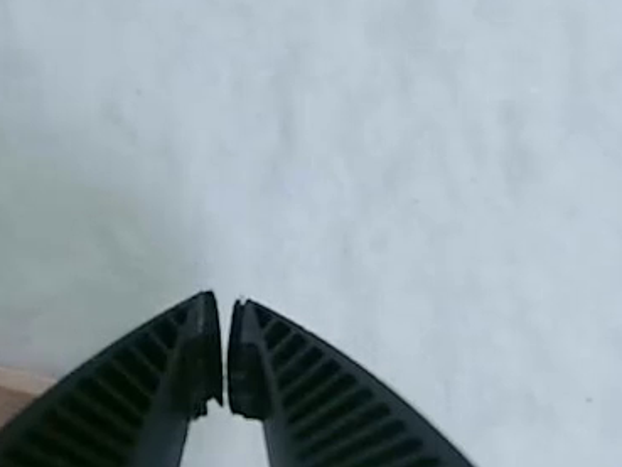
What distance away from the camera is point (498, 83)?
14.2 centimetres

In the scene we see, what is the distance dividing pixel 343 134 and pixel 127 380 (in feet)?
0.200

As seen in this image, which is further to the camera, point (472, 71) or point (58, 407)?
point (472, 71)

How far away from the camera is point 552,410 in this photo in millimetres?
153

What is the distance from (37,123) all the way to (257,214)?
0.043 m

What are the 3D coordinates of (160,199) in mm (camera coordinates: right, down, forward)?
(-28, -6, 138)

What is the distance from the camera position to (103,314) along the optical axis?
0.140 m

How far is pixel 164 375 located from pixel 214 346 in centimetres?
1.8

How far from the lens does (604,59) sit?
14.4cm

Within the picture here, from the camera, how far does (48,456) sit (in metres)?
0.091

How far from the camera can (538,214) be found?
147 mm

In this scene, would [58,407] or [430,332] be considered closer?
[58,407]

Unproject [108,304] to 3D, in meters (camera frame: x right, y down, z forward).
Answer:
(-0.038, 0.013, 0.140)

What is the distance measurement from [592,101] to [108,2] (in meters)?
0.091

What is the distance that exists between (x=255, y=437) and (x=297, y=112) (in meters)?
0.062

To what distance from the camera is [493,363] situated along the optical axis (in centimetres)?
15.0

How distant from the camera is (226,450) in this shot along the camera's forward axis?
0.146m

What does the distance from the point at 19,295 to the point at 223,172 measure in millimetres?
44

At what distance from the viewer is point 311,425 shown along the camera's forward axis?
10.1 centimetres

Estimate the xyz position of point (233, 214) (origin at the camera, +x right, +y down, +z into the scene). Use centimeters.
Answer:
(-1.4, -0.3, 14.0)

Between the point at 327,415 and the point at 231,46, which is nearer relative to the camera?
the point at 327,415
